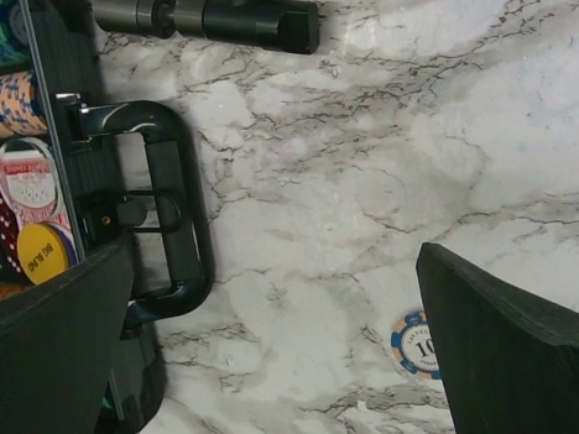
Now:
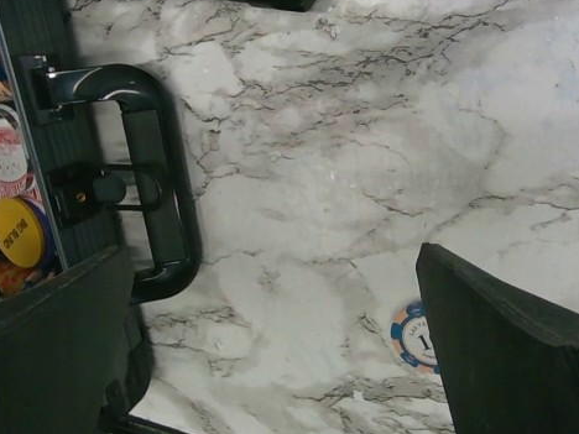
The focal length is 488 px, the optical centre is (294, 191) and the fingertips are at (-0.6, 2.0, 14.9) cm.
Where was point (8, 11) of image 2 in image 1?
[48, 55]
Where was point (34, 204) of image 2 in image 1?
[58, 229]
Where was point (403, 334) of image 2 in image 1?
[402, 342]
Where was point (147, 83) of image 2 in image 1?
[168, 117]
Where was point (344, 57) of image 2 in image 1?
[344, 93]
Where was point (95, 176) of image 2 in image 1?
[119, 201]
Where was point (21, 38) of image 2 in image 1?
[58, 78]
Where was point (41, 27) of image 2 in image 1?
[74, 69]
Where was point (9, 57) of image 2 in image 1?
[47, 94]
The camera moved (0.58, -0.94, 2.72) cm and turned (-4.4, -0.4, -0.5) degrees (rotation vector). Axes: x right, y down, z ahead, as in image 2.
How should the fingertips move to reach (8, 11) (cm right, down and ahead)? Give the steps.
In image 1: (48, 55)
Lens distortion: small
With the camera's turn undone = (48, 55) rotated by (4.4, 0.4, 0.5) degrees = (48, 12)
Parallax in x = 48 − 8 = 40 px
Pixels from centre = 48 − 294 = -246 px
Depth = (focal length × move right − pixels from centre × move ahead) / parallax = (488 × 0.58 − (-246) × 2.72) / 40 = (283.04 − (-669.12)) / 40 = 952.16 / 40 = 23.8 cm
Right of the camera ≈ -14.2 cm
Down from the camera ≈ -8.9 cm
From the fingertips = (right, down, depth) − fingertips = (-14.2, -8.9, 23.8) − (-0.6, 2.0, 14.9) = (-13.6, -10.9, 8.9) cm
Between the fingers? no
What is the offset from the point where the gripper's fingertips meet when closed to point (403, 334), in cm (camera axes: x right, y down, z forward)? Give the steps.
In image 1: (402, 342)
Lens distortion: small
With the camera's turn undone = (402, 342) rotated by (4.4, 0.4, 0.5) degrees = (402, 303)
Parallax in y = 303 − 334 = -31 px
Pixels from centre = 303 − 191 = 112 px
Depth = (focal length × move down − pixels from centre × move ahead) / parallax = (488 × (-0.94) − 112 × 2.72) / (-31) = (-458.72 − 304.64) / (-31) = -763.36 / (-31) = 24.6 cm
Right of the camera = (x − centre x) × depth / focal length = (403 − 294) × 24.6 / 488 = 5.5 cm
Down from the camera = (y − centre y) × depth / focal length = (334 − 191) × 24.6 / 488 = 7.2 cm
From the fingertips = (right, down, depth) − fingertips = (5.5, 7.2, 24.6) − (-0.6, 2.0, 14.9) = (6.1, 5.2, 9.7) cm
Between the fingers? no
